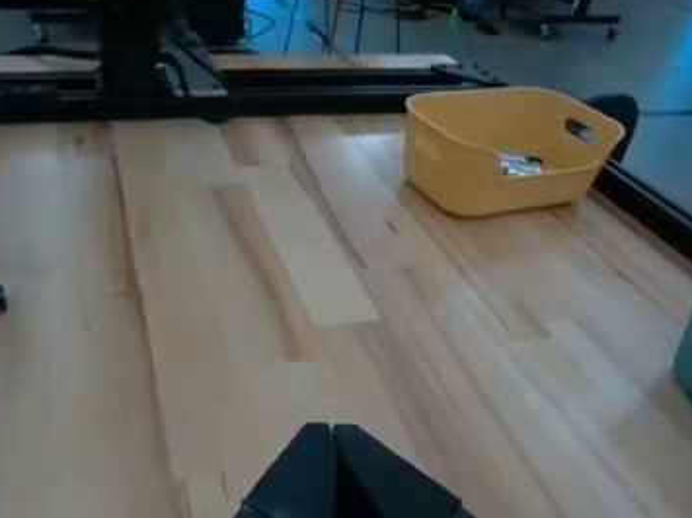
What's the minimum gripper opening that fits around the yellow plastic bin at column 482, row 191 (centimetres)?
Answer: 15.9
